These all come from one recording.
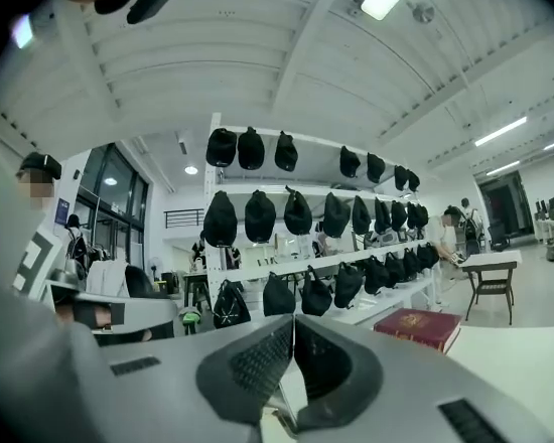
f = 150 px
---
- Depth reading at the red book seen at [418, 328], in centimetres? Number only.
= 22.8
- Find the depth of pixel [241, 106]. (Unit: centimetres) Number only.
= 162.7
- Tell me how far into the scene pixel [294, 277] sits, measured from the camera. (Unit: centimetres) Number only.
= 248.0
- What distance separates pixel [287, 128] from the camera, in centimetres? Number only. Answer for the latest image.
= 202.7
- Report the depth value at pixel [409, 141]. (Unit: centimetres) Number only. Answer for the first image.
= 203.1
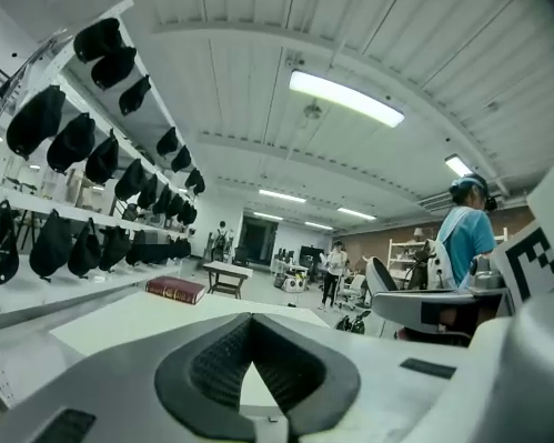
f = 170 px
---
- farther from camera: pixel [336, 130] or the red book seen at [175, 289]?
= pixel [336, 130]
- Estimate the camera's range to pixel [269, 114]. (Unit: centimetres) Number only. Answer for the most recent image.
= 219.0
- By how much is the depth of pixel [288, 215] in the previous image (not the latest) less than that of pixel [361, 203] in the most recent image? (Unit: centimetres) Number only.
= 390.2
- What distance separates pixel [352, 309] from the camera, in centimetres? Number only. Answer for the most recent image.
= 354.1
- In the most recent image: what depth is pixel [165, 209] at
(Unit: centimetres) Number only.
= 116.2
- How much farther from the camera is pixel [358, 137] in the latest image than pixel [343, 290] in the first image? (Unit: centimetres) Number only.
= 165.2
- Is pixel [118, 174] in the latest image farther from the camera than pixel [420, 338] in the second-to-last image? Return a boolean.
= true
